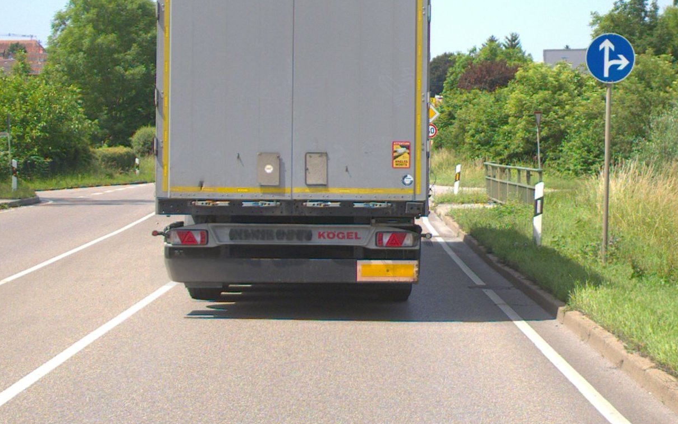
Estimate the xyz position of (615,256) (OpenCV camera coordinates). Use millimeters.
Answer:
(3349, 536, 23202)

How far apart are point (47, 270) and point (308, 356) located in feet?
34.5

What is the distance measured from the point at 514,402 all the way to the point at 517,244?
16285mm

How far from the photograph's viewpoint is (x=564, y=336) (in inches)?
653

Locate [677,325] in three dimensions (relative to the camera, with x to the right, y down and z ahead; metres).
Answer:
(2.58, 0.86, 14.64)

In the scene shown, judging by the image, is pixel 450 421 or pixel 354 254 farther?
pixel 354 254

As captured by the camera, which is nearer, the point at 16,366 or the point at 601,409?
the point at 601,409

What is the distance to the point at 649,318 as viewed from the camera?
48.8ft

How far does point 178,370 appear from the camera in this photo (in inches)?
542

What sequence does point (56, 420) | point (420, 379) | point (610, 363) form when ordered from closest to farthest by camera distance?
point (56, 420) < point (420, 379) < point (610, 363)

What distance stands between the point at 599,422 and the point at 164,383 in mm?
3240

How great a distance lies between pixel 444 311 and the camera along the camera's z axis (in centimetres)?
1908

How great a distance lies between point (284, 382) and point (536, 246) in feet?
46.5

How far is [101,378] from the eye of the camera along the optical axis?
13.2m

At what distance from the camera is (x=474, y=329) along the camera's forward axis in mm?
17251

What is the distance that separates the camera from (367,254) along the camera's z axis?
721 inches

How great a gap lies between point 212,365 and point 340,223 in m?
6.85

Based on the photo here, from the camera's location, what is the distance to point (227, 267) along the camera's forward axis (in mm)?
17457

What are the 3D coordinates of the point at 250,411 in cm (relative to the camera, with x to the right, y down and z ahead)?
(-53, 119, 1160)

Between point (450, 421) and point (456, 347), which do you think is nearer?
point (450, 421)

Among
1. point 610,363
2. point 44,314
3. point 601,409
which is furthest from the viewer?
point 44,314

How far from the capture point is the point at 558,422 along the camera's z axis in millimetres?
11205

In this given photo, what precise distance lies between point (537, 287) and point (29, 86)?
58.5 metres
